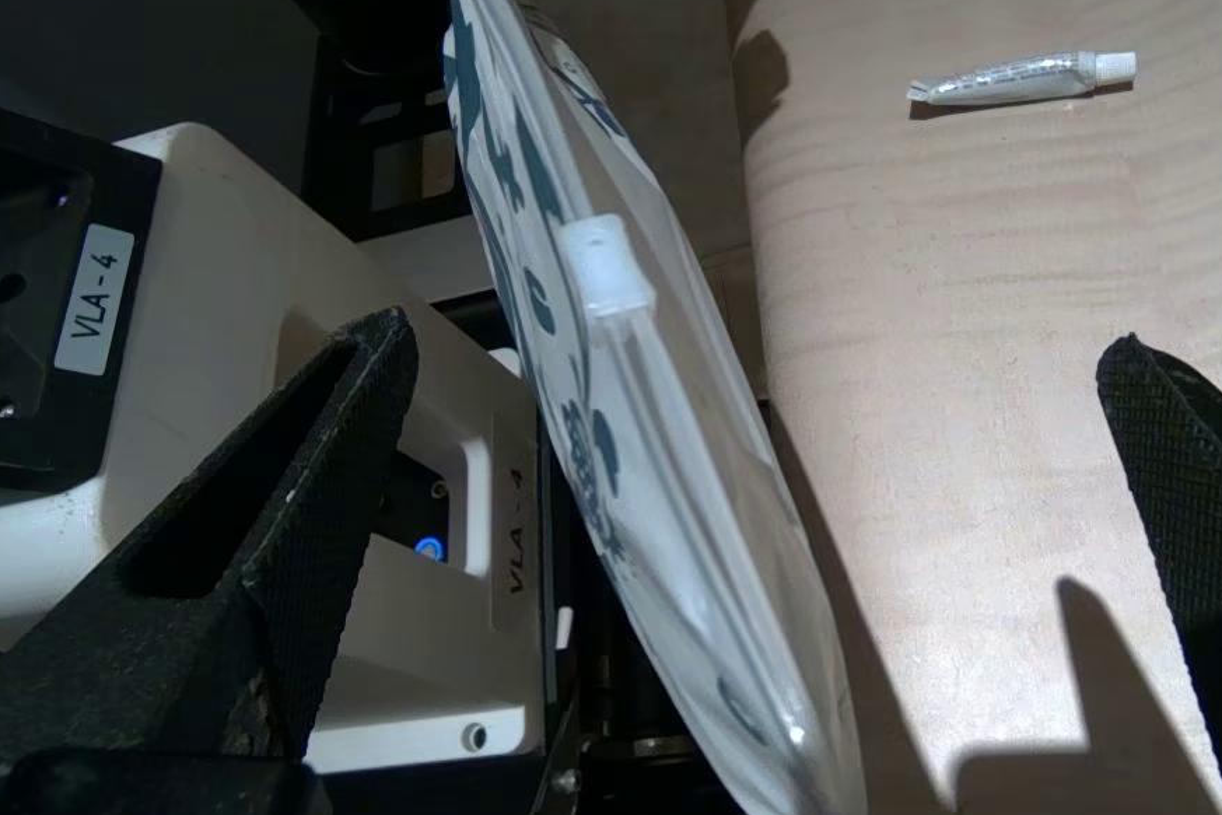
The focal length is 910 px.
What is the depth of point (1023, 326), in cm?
28.1
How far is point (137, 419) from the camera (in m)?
0.21
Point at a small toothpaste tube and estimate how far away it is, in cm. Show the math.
Pixel: (1057, 76)
Edge pixels: (909, 92), (1135, 66)
Apparent span = sqrt((1135 - 909)^2 + (92 - 66)^2) = 227 px
True span: about 7.3 cm
Distance = focal length * true span / apparent span = 910 * 7.3 / 227 = 29.3 cm
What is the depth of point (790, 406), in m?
0.30
